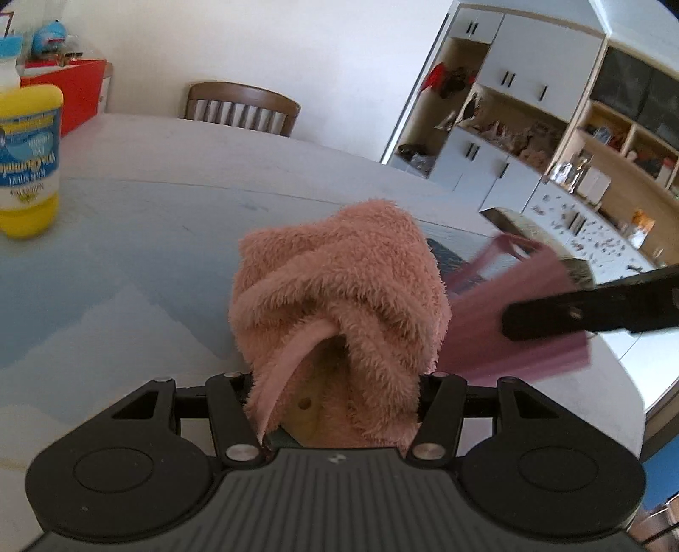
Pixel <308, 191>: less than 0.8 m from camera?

Yes

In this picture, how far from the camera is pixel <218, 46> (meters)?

0.875 m

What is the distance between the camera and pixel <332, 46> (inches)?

41.2 in

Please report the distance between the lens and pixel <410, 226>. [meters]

0.121 m

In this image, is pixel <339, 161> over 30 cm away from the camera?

Yes

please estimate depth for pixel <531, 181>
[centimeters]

190.2 cm

